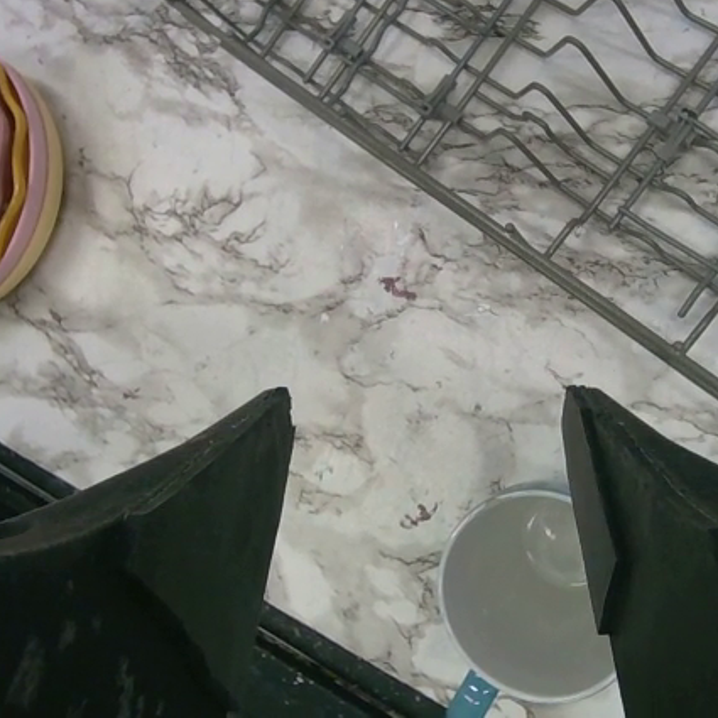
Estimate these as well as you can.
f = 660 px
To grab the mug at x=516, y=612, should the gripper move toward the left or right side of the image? Right.
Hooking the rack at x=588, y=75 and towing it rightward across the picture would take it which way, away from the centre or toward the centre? Away from the centre.
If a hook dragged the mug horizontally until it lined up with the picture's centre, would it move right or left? Left.
